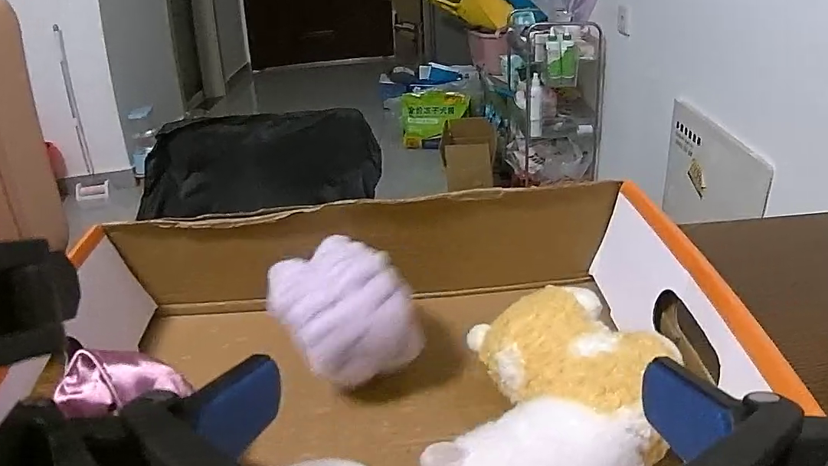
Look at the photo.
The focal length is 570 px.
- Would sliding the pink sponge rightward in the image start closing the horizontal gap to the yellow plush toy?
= yes
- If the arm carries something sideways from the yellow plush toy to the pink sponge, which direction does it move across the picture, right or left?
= left
